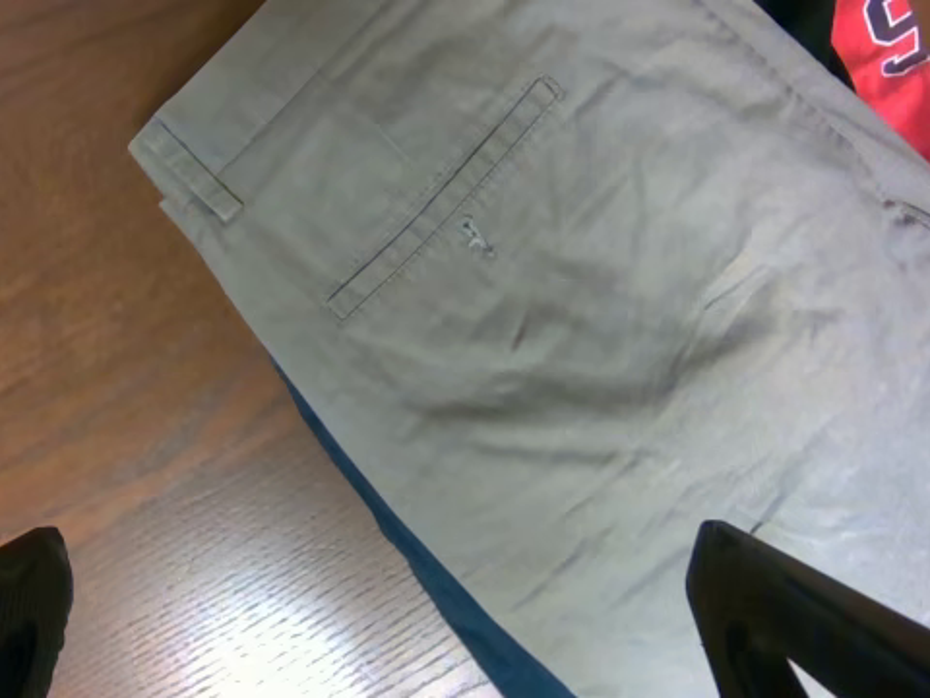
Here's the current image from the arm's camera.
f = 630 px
What move in the gripper's own frame would carry the fingertips to the dark blue garment at (510, 667) (metres)?

Travel 0.067 metres right, 0.202 metres down and 0.144 metres forward.

What move in the gripper's own frame would carry the fingertips to the welt pocket at (541, 95) (metres)?

Travel 0.071 metres right, 0.057 metres up and 0.220 metres forward.

What move in the gripper's own frame would carry the fingertips to the red garment at (876, 39) (metres)?

Travel 0.255 metres right, 0.082 metres up and 0.284 metres forward.

